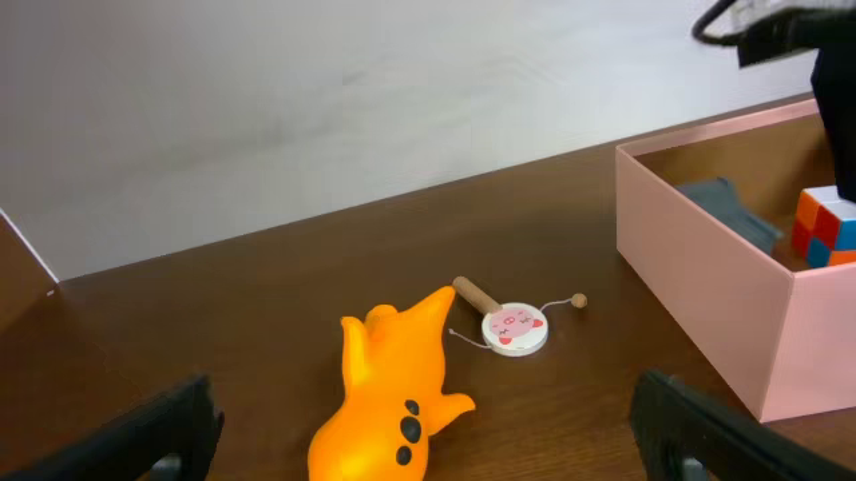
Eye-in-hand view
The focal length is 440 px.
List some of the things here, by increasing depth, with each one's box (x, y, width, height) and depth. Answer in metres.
- pink box: [617, 100, 239, 322], 0.210 m
- orange ghost toy: [308, 287, 167, 194], 0.260 m
- colorful puzzle cube: [792, 186, 64, 81], 0.305 m
- rattle drum toy: [452, 277, 134, 80], 0.330 m

